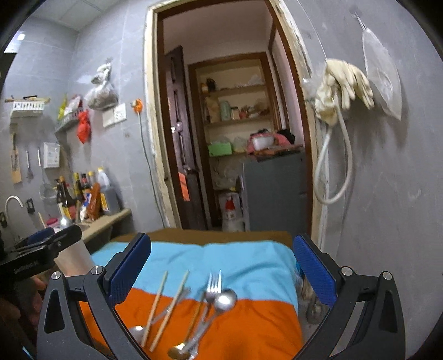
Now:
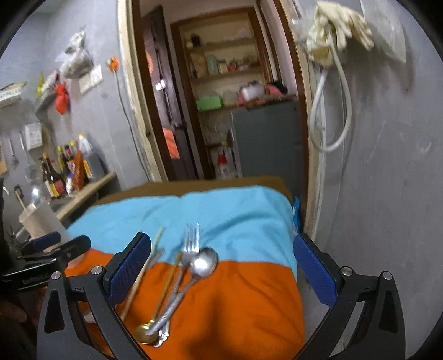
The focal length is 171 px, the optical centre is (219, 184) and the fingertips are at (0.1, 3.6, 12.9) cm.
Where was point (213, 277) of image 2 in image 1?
[233, 311]
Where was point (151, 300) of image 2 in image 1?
[182, 327]
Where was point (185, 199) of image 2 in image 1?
[206, 248]
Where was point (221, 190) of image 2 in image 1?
[238, 243]
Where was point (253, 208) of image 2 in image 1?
[264, 259]
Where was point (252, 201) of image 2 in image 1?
[263, 254]
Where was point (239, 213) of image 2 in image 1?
[253, 263]
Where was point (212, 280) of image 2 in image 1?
[233, 313]
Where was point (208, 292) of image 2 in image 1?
[229, 322]
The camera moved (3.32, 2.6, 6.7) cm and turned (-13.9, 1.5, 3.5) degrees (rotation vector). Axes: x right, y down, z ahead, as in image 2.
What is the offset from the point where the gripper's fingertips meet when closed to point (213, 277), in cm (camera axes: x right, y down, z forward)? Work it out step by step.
Same point in image 1: (233, 311)
Lens distortion: too large to triangulate
Depth ≈ 18.4 cm
Right of the camera ≈ -0.8 cm
Down from the camera ≈ 11.2 cm
Offset = (right, down, depth) - fingertips = (-0.8, 11.2, 18.4) - (0.1, 3.6, 12.9) = (-0.9, 7.6, 5.5) cm
Would closing now pinch that exact spot? no
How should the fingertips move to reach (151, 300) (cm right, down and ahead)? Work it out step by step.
Same point in image 1: (182, 327)
Lens distortion: too large to triangulate
Depth ≈ 16.1 cm
Right of the camera ≈ -8.3 cm
Down from the camera ≈ 14.1 cm
Offset = (right, down, depth) - fingertips = (-8.3, 14.1, 16.1) - (0.1, 3.6, 12.9) = (-8.4, 10.5, 3.2) cm
Would closing now pinch that exact spot? no
